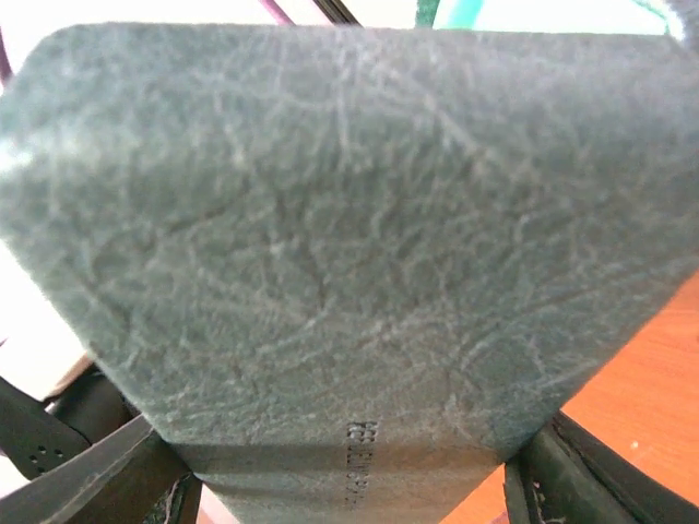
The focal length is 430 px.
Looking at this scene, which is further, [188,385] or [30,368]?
[30,368]

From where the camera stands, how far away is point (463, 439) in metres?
0.073

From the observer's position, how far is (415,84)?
0.122 ft

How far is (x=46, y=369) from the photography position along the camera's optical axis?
34.2 cm

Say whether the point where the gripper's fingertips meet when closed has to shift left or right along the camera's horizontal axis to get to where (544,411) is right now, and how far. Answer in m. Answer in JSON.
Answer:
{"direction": "right", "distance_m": 0.029}

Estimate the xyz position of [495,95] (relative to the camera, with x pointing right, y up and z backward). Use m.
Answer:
(0.013, 0.014, -0.037)

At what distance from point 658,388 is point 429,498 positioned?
0.447 metres

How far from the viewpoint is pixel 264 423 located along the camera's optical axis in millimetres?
66

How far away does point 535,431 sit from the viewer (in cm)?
7.3

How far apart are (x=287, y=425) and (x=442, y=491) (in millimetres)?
52

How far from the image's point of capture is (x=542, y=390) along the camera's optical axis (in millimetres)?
61

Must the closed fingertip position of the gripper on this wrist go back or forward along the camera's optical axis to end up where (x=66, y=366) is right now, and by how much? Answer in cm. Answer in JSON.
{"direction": "forward", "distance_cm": 24.8}

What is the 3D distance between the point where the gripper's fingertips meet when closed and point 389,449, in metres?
0.021

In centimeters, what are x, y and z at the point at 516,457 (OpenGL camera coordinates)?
(3.3, -3.9, -8.4)

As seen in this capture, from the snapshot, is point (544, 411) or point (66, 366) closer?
point (544, 411)

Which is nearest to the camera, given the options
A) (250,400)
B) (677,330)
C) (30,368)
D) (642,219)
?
(642,219)

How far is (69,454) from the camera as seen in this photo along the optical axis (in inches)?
13.74

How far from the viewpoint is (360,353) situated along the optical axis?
0.173 feet

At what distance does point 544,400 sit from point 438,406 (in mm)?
16

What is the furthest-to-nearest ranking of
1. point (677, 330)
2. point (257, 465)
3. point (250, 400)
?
point (677, 330) → point (257, 465) → point (250, 400)

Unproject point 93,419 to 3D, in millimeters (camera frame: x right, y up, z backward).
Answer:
(-221, -138, -365)

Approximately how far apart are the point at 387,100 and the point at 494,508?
1.743 feet

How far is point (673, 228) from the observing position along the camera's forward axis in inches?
1.61

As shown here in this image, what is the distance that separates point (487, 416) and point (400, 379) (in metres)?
0.019

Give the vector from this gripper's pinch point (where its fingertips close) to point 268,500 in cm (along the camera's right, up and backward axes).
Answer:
(-2.1, -2.4, -0.5)

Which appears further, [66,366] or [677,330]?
[677,330]

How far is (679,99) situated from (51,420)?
0.433m
